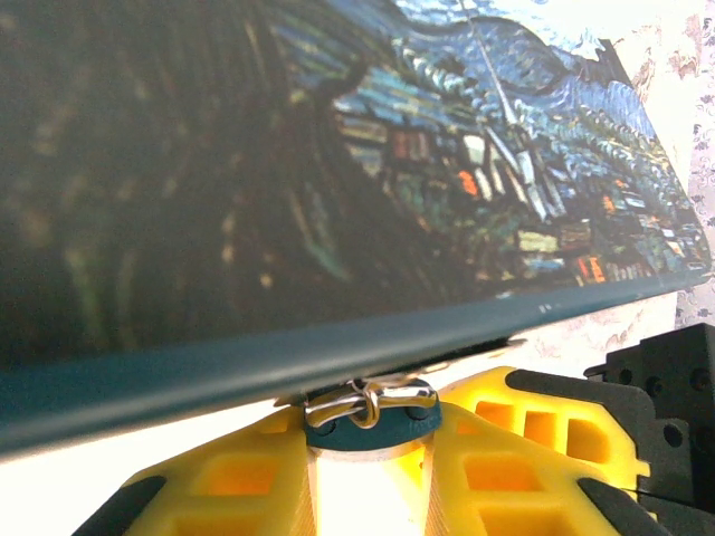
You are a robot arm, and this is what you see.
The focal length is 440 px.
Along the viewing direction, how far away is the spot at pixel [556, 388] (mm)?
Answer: 121 millimetres.
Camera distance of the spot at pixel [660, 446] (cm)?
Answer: 11.4 centimetres.
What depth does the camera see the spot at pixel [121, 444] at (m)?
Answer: 0.138 metres.
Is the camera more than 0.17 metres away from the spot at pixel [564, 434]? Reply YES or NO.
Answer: NO.
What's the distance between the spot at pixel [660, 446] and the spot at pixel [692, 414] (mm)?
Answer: 18 millimetres.
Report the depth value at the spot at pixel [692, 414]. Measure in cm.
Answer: 12.3 centimetres.
